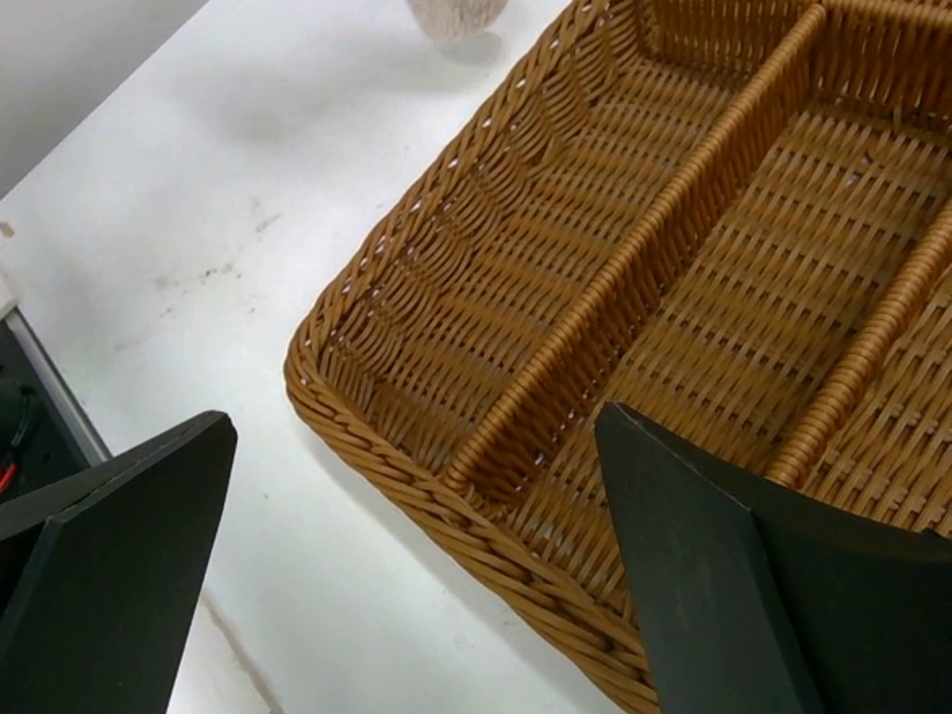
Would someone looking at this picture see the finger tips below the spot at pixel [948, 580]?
No.

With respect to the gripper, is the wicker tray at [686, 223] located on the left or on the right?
Easy: right.

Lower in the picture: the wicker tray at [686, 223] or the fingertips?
In the picture, the fingertips appear lower than the wicker tray at [686, 223].

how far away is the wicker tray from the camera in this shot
Maybe 10.5 inches.

